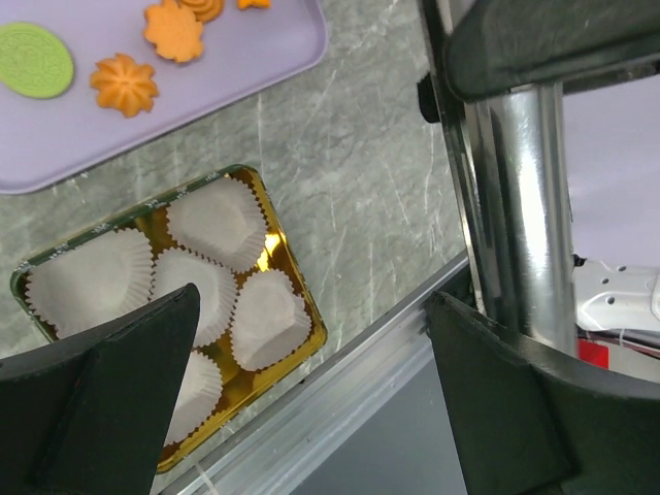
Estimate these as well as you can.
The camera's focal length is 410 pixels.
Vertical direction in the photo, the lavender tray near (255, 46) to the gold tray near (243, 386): down.
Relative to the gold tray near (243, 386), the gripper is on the right.
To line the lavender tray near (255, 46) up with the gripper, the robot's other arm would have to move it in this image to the right.
